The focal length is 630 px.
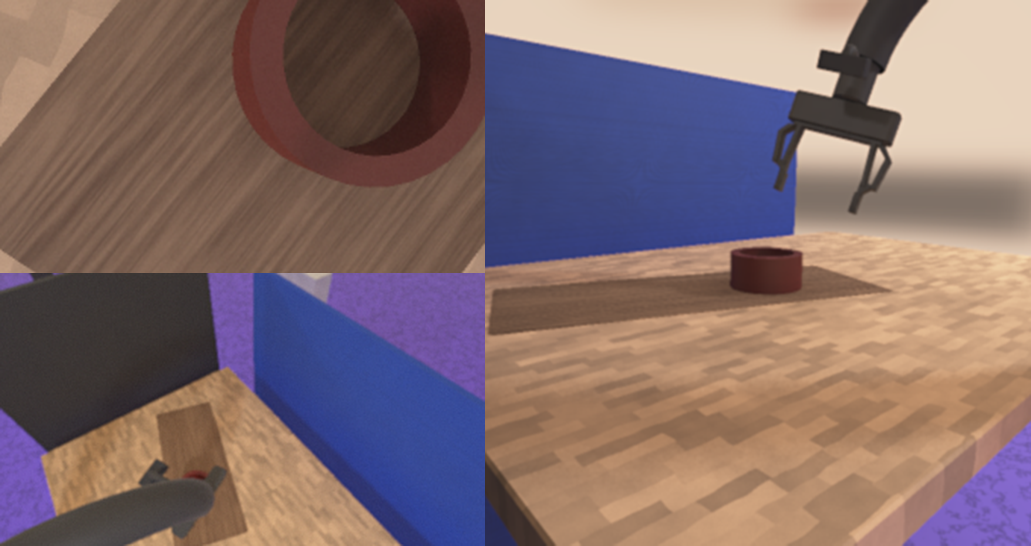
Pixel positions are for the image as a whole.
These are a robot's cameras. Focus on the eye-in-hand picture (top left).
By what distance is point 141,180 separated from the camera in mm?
273

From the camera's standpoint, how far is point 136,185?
0.273 metres

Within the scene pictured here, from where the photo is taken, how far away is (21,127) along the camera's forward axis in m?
0.265

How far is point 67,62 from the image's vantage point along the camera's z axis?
267 mm

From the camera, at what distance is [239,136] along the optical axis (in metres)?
0.279

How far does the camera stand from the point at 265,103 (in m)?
0.231

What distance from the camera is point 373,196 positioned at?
0.289 metres
